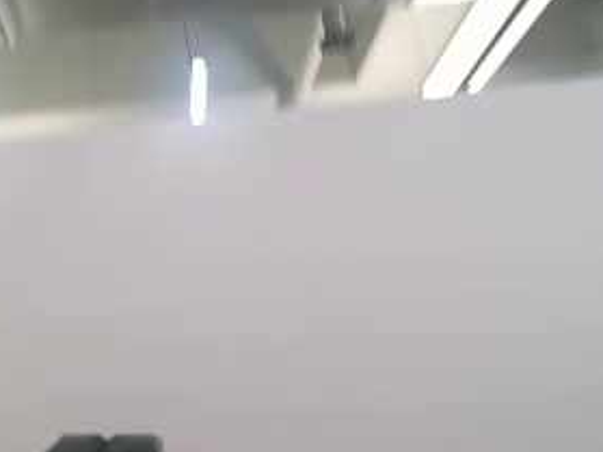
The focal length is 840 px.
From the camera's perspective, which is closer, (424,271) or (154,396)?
(154,396)

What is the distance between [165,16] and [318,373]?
8.117 feet

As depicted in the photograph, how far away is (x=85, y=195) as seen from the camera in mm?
543

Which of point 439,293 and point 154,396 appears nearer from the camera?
point 154,396

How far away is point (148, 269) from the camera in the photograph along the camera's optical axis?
53.4 centimetres

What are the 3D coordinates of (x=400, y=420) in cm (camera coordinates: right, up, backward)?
(6.0, -12.0, -52.5)

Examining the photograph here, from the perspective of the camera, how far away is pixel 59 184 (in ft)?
1.782

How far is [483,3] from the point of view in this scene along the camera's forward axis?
2.737 metres

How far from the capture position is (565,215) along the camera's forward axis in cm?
57.8

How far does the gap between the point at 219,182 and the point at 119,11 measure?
234.6cm

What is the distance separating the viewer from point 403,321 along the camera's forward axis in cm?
54.4

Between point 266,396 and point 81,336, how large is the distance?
0.122 meters

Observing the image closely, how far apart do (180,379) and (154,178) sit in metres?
0.134

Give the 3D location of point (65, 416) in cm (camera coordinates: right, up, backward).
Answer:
(-14.5, -11.7, -50.0)

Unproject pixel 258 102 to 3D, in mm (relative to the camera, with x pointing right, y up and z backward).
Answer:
(-243, 657, -4551)

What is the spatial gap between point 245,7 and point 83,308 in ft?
8.104

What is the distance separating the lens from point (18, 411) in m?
0.498

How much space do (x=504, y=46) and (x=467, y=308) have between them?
2.630 m

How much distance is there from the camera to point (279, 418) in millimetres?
517

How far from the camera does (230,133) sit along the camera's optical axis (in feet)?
1.864
